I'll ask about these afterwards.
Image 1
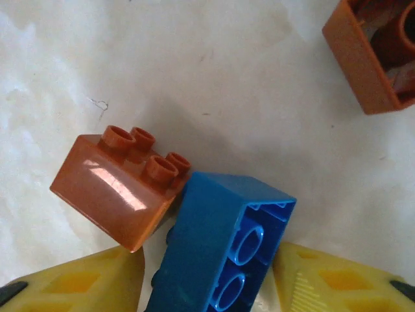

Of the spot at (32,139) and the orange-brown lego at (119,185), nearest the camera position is the orange-brown lego at (119,185).
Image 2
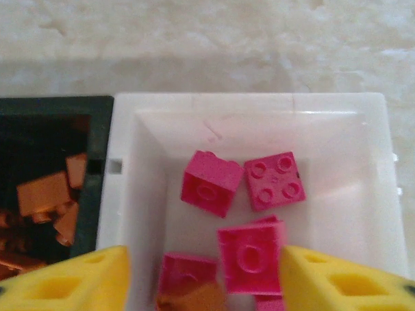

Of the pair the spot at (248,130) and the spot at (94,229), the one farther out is the spot at (248,130).
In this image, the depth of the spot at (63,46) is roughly 230 mm.
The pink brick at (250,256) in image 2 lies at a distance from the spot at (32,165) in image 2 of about 172 mm.
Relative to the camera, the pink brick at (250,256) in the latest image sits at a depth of 135 mm.
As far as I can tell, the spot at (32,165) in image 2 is 199 mm from the camera.
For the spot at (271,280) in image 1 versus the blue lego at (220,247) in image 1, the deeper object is the spot at (271,280) in image 1.
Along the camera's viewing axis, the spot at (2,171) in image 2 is 191 mm out.
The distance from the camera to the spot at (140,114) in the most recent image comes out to 123 mm.
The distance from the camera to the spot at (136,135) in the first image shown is 86 mm.
